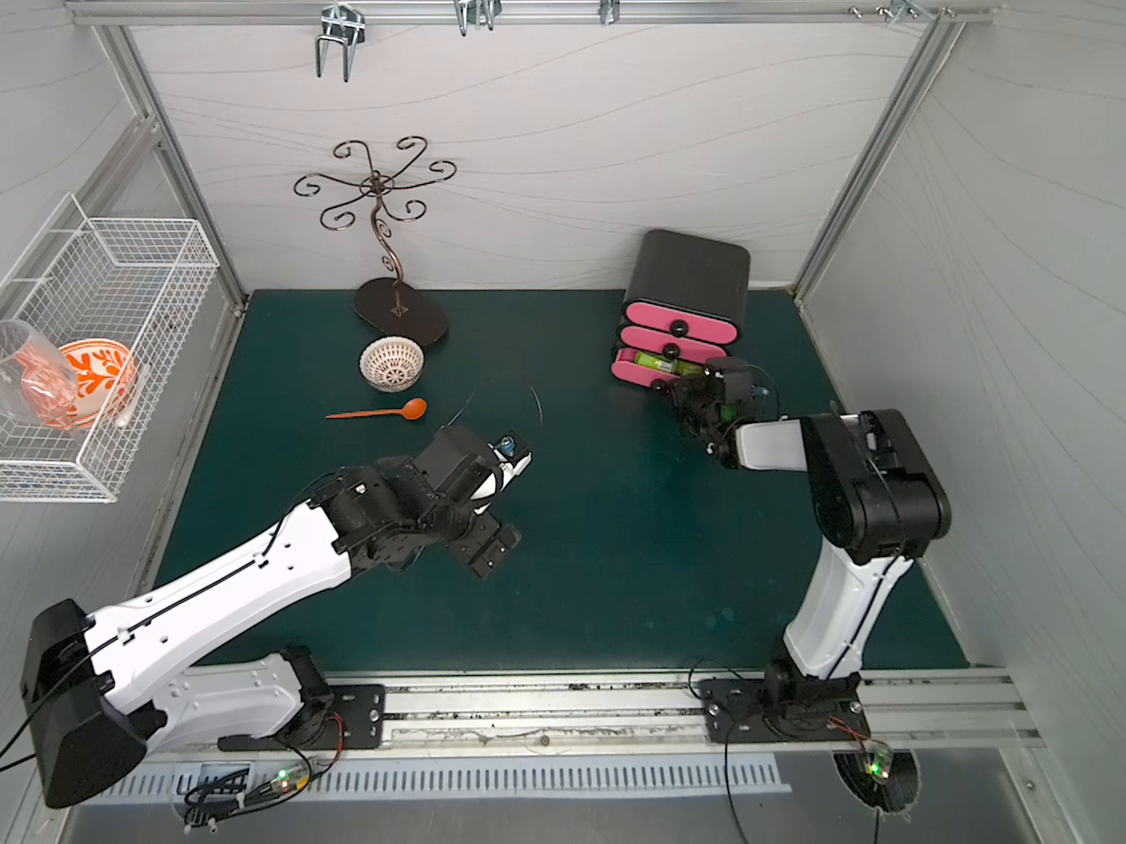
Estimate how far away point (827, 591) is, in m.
0.60
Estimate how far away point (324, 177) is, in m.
0.96
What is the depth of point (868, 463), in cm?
59.4
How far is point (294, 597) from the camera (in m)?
0.48
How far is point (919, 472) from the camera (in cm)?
54.4
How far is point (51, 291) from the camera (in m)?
0.71
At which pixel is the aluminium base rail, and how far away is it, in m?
(550, 713), 0.768 m
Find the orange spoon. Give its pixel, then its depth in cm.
(415, 409), 104.5 cm
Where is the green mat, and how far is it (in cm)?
(627, 563), 89.2 cm
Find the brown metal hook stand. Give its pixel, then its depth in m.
(387, 307), 1.194 m
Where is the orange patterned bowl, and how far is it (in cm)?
(106, 372), 68.6 cm
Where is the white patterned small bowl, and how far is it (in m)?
(391, 365), 1.104 m
